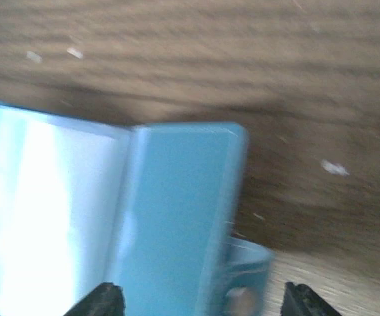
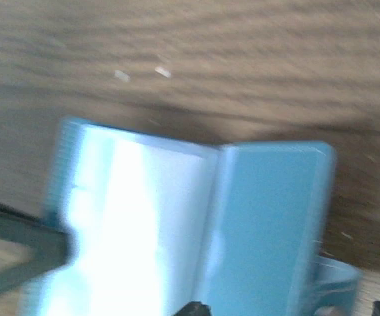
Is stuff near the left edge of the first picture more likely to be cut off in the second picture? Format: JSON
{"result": "no"}
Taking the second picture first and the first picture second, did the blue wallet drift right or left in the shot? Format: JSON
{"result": "left"}
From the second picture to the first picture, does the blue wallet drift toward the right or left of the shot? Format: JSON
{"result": "left"}
